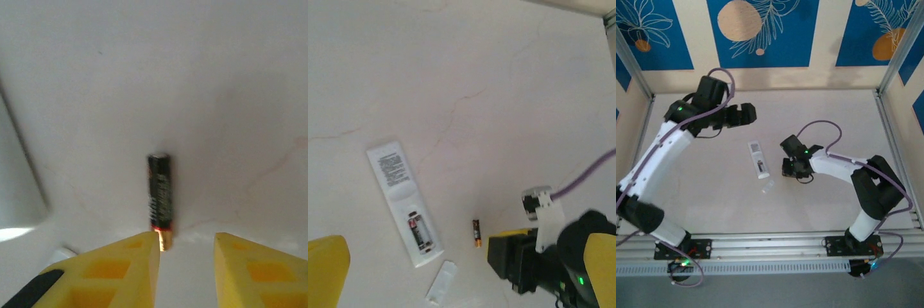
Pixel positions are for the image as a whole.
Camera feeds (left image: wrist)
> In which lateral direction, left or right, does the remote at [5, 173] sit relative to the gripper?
left
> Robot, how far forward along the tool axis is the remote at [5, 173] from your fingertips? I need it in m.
~0.030 m
